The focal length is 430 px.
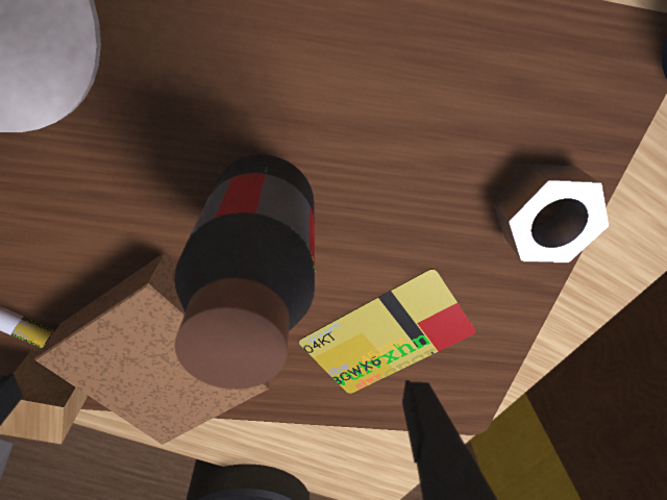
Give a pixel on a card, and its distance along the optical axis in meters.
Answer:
(390,332), 0.241 meters

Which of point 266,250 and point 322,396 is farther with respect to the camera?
point 322,396

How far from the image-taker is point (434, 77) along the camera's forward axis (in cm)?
17.3

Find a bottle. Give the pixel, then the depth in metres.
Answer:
(246, 273), 0.122 metres

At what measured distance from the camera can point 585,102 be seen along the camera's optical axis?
0.181 metres

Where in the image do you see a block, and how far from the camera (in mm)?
(43, 404), 216 mm

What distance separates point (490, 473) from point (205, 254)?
1.400m

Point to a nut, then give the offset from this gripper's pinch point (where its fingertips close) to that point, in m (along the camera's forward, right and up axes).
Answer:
[564, 225], offset (0.088, 0.138, 0.047)

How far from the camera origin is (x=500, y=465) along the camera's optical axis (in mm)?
1245

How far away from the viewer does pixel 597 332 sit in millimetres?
592

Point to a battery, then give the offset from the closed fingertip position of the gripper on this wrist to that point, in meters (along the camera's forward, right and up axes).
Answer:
(24, 328), offset (0.106, -0.125, -0.004)

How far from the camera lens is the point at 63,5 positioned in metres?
0.151

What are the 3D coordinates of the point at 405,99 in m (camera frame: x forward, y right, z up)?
(0.177, 0.030, 0.061)

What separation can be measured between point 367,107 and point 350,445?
0.734 feet

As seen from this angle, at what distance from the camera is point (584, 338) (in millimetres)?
251

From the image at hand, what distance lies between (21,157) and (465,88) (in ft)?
0.613

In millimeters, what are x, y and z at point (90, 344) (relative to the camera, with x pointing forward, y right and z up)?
(202, -113, -44)

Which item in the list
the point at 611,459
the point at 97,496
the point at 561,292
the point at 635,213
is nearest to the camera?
the point at 635,213

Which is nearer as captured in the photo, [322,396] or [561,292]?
[561,292]

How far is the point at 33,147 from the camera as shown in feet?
0.592

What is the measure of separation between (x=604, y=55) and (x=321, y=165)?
12.1 cm

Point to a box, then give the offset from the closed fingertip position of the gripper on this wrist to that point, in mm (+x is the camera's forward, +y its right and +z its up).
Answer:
(138,356), offset (94, -62, -15)

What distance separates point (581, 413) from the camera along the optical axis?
0.564 m
